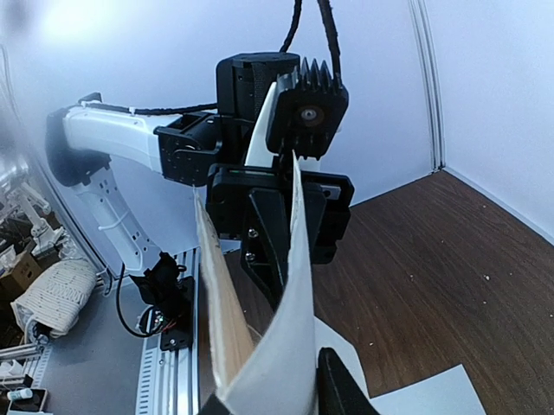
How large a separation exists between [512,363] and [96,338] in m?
0.814

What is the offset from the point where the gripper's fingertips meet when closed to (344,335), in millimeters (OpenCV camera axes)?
(100, 151, 337)

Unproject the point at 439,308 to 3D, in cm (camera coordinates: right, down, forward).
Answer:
(25.5, 16.5, 40.7)

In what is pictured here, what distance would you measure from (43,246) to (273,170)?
1.358 m

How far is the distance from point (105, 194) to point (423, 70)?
0.767 m

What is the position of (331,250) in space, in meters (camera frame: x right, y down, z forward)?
(0.038, 0.034, 0.218)

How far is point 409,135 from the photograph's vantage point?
73.0cm

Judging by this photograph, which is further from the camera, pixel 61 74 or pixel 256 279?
pixel 61 74

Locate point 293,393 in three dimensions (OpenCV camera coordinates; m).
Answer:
(0.003, 0.051, 0.069)

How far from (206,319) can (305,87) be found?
1.711 feet

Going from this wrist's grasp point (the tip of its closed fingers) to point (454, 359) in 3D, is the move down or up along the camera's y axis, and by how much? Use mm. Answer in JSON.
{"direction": "down", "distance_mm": 164}

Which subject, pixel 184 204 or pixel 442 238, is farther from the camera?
pixel 184 204

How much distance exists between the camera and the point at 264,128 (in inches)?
7.11

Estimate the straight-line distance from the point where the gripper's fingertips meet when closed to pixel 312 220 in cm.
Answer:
9.5

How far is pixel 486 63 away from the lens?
460 millimetres

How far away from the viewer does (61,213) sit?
607mm

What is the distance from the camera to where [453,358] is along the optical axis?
0.329 m

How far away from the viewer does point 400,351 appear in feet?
1.222

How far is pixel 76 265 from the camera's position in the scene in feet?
2.284

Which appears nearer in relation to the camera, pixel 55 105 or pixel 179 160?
pixel 179 160

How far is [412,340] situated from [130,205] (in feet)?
2.199

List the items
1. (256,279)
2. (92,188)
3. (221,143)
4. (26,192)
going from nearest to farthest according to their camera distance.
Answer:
(256,279), (221,143), (92,188), (26,192)

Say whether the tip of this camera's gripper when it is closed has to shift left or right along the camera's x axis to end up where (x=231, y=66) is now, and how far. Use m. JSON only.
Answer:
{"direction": "left", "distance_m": 0.042}

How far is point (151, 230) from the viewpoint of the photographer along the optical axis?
710 millimetres

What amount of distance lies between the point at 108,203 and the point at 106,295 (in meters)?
0.431

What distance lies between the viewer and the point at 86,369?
1.555 feet

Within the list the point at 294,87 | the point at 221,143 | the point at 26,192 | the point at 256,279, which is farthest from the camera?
the point at 26,192
